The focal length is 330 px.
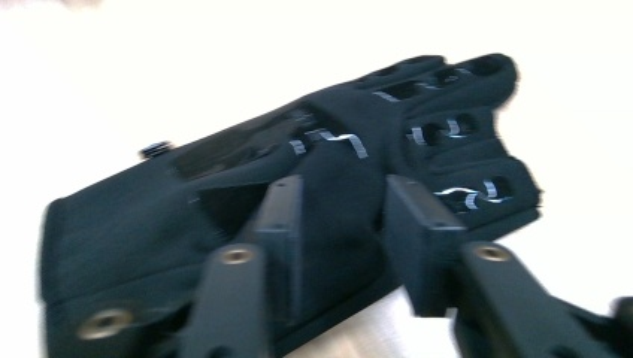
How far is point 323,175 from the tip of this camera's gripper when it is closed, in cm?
1.5

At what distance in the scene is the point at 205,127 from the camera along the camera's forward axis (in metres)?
0.156

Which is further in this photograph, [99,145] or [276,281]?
[99,145]

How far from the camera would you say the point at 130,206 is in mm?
123

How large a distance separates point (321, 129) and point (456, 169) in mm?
58

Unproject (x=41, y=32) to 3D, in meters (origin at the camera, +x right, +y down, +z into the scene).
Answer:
(-0.157, -0.084, 0.185)

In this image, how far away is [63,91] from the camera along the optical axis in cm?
16.4

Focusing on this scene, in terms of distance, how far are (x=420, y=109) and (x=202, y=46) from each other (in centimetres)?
12.4

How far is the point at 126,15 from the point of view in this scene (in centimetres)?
19.2

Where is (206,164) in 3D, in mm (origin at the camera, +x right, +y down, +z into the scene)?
(-44, -6, 131)

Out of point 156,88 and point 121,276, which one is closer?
point 121,276

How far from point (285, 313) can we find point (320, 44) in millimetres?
154

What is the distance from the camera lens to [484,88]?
14.9 cm

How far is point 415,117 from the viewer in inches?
5.49

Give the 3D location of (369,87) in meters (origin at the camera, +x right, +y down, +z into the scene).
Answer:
(0.025, -0.043, 0.151)

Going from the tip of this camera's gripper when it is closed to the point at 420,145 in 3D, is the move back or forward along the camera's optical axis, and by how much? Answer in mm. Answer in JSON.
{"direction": "forward", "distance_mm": 22}

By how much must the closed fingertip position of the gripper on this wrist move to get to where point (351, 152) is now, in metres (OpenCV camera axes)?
(0.006, -0.017, 0.019)

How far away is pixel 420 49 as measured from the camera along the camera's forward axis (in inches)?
7.20

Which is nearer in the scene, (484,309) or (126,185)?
(484,309)

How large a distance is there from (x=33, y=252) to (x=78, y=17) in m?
0.144

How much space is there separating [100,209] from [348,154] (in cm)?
9.8

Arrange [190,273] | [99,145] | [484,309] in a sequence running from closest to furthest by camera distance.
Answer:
[484,309] → [190,273] → [99,145]

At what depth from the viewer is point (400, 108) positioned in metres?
0.140

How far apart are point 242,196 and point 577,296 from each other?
13.1cm

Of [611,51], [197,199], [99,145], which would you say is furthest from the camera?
[611,51]

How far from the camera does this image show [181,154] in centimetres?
13.6

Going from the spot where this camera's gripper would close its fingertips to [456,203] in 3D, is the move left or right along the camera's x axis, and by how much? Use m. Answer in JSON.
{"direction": "right", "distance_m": 0.040}
